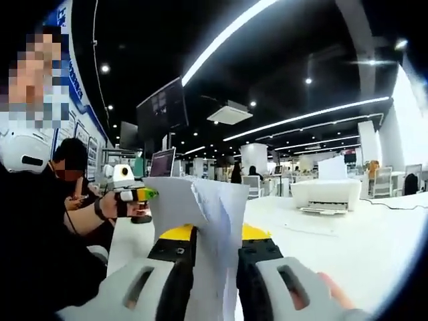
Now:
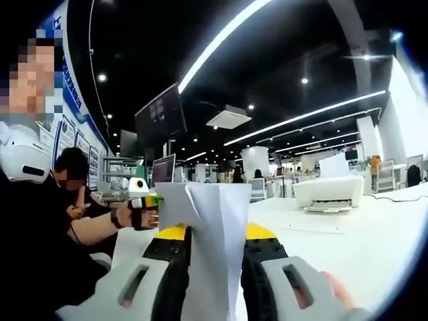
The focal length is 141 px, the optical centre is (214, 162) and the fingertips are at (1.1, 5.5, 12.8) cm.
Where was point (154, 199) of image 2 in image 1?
[149, 193]
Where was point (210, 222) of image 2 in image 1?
[215, 222]
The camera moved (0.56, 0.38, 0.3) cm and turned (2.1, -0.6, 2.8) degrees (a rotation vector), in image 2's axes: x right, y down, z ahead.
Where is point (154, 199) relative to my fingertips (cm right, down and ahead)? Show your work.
Same point in image 1: (149, 193)
Lens distortion: small
Corrected for the turn = (149, 193) rotated by (-2.1, 0.6, -2.8) degrees = (152, 201)
Parallax in x = 152 − 154 = -2 px, too small to triangulate
Depth ≈ 28.9 cm
Right of the camera ≈ -13.4 cm
Down from the camera ≈ 8.4 cm
From the fingertips = (right, down, depth) − fingertips = (-13.4, 8.4, 28.9) − (1.1, 5.5, 12.8) = (-14.5, 2.9, 16.1) cm
Between the fingers? no
